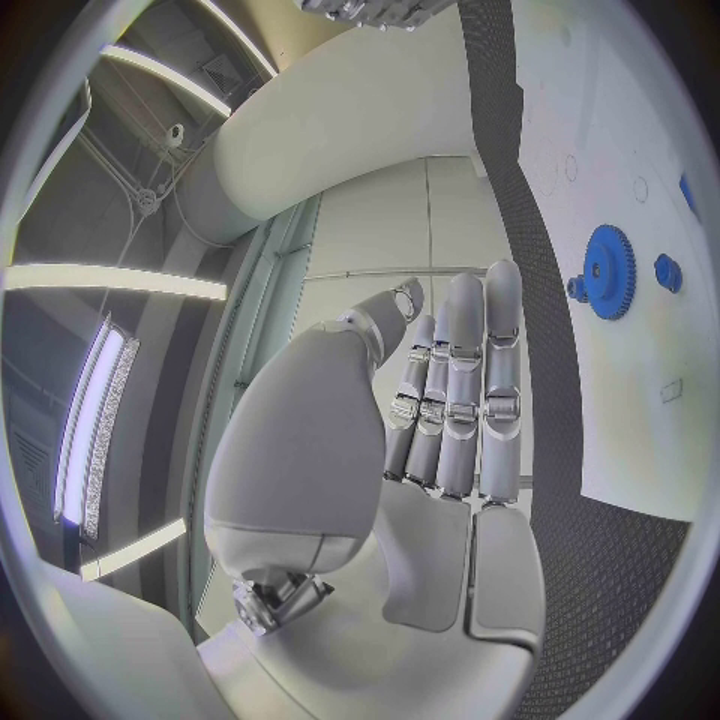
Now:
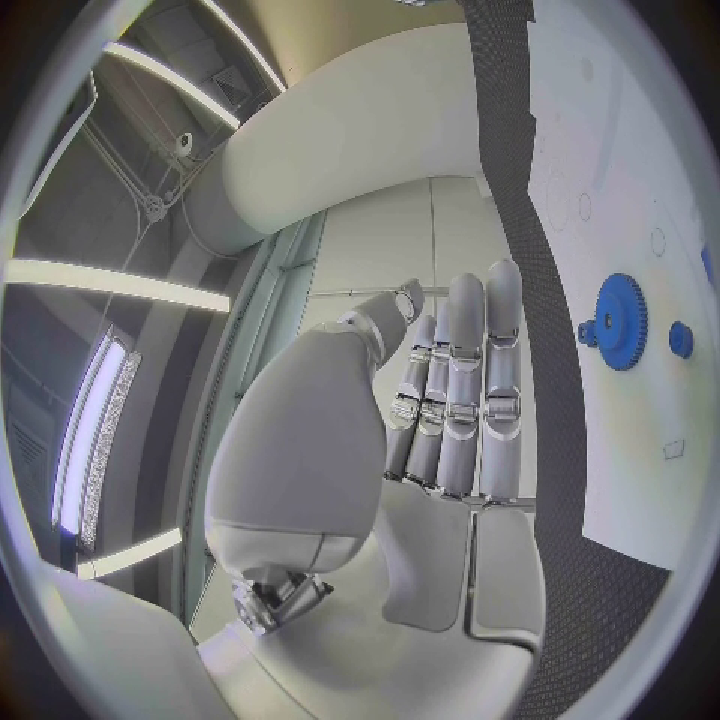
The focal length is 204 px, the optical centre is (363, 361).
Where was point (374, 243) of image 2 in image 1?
[369, 225]
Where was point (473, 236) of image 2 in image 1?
[469, 215]
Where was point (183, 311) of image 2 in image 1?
[180, 301]
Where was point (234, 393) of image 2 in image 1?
[234, 382]
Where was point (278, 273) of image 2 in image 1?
[273, 260]
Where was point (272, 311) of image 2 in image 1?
[269, 297]
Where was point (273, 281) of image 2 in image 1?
[269, 267]
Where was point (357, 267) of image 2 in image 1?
[353, 249]
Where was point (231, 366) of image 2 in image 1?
[230, 355]
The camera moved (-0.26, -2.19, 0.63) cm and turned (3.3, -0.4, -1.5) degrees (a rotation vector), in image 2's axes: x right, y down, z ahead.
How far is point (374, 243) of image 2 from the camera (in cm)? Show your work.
Match in image 1: (369, 225)
Lens distortion: too large to triangulate
Depth by eye ≈ 135.8 cm
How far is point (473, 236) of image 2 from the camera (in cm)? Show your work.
Match in image 1: (469, 215)
Lens distortion: too large to triangulate
Depth by eye ≈ 112.5 cm
